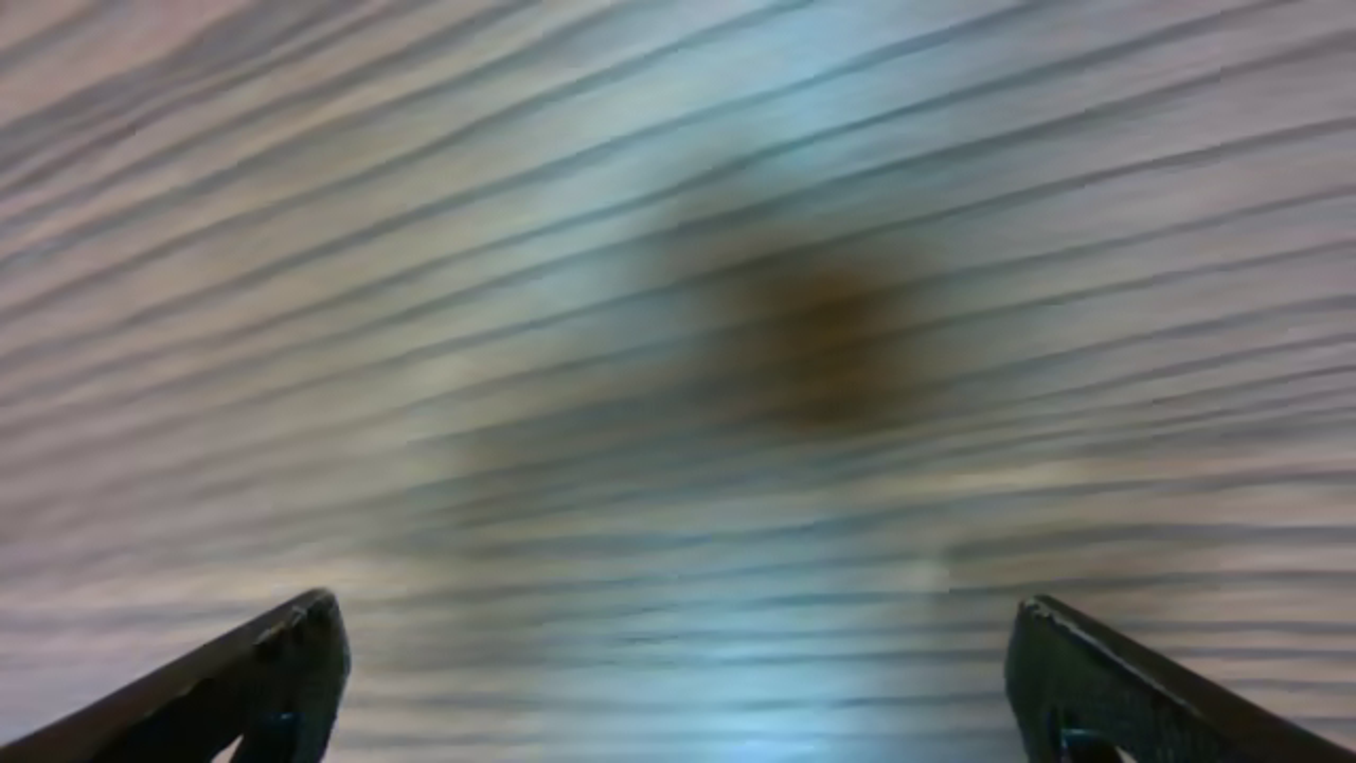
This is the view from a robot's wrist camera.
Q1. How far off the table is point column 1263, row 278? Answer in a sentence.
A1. Its height is 0.0 centimeters.

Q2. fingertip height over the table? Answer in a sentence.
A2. I'd estimate 3.5 centimeters.

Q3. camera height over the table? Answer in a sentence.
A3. It's 12.0 centimeters up.

